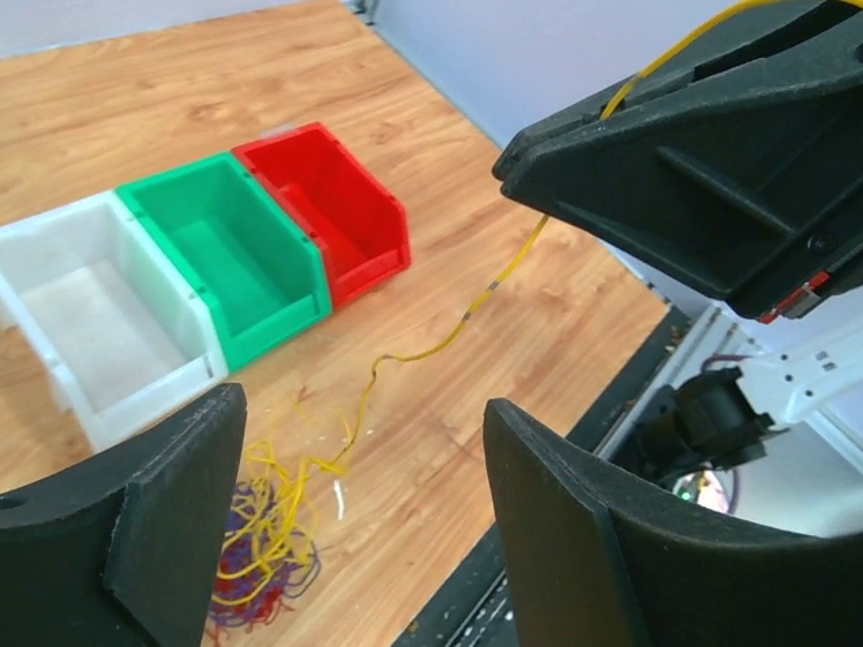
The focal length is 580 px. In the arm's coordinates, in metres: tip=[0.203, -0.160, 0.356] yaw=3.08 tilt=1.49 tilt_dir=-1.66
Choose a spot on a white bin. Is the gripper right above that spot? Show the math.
White bin: at (95, 295)
Where the gripper would land: (216, 615)
Offset right in the picture ~ -0.150 m
Offset up in the picture ~ 0.248 m
Picture right, in the arm's axes = (cos(yaw), sin(yaw)) = (cos(3.08), sin(3.08)) = (-0.998, 0.062)
Picture up, in the arm's axes = (-sin(yaw), cos(yaw)) = (-0.062, -0.998)
Move = offset right * picture right + offset up * picture up = -0.150 * (-0.998, 0.062) + 0.248 * (-0.062, -0.998) = (0.134, -0.257) m
Target = tip + move = (0.203, -0.160) + (0.134, -0.257) = (0.337, -0.417) m
Distance to move = sqrt(0.134**2 + (-0.257)**2) = 0.290 m
Lined up (within 0.02 m)? 0.290 >= 0.02, so no
